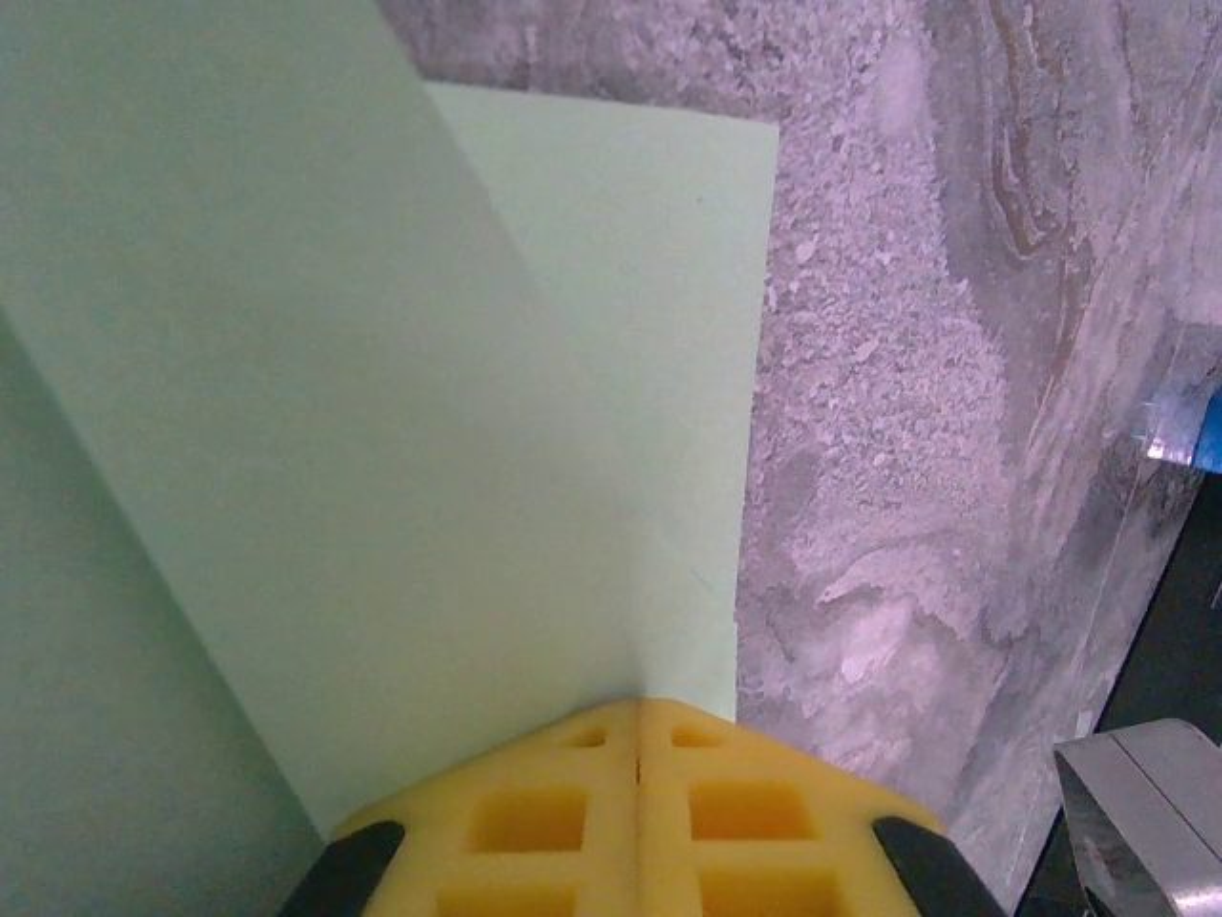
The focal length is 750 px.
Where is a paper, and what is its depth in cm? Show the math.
Location: (388, 488)
Edges: (123, 506), (522, 266)
Apparent size = √((522 − 123)² + (506 − 266)²) = 466 px
Real size ≈ 3.5 cm
Distance = focal length × real size ÷ apparent size = 750 × 3.5 ÷ 466 = 5.6 cm
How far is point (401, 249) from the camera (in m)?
0.057
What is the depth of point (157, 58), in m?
0.044
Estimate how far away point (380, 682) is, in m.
0.066
